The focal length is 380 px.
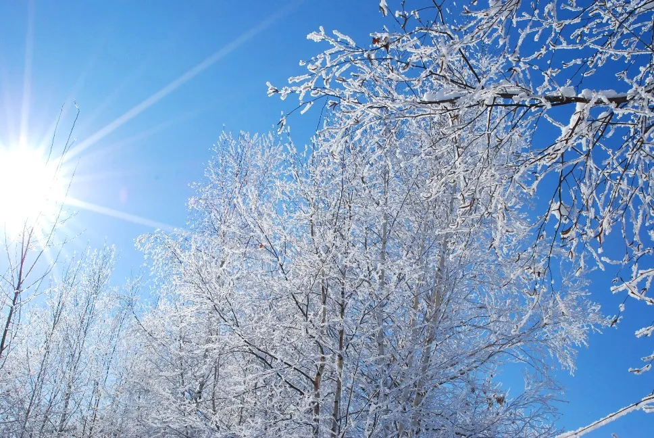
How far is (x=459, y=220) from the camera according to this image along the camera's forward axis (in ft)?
6.84

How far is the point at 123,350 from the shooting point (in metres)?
13.1

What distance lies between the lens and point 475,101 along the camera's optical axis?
6.01ft

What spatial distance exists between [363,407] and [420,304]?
5.03 ft

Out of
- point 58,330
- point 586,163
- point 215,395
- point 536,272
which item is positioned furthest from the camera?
point 58,330

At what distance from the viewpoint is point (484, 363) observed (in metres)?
3.91

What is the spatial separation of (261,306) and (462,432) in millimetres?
2249

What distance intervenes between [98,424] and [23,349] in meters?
2.74

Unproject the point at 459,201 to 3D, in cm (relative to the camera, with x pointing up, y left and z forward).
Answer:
(21, -162, 472)

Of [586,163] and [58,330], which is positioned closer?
[586,163]

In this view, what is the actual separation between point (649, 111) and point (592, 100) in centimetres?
19

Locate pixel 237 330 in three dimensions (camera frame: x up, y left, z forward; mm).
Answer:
(-1014, 817, 3512)

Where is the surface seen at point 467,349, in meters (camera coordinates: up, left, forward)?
(-1.29, -1.39, 3.80)

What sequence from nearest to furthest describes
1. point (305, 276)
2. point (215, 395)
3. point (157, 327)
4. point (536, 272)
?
point (536, 272) < point (305, 276) < point (215, 395) < point (157, 327)

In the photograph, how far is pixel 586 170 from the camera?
1.69 meters

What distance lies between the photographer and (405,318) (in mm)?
3986

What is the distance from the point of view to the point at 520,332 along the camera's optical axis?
387cm

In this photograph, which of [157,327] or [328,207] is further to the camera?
[157,327]

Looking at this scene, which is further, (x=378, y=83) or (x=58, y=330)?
(x=58, y=330)

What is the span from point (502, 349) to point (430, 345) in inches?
37.7

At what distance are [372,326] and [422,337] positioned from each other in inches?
20.6

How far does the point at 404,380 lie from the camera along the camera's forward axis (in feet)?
11.0

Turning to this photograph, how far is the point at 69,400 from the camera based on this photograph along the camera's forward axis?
9.44 metres
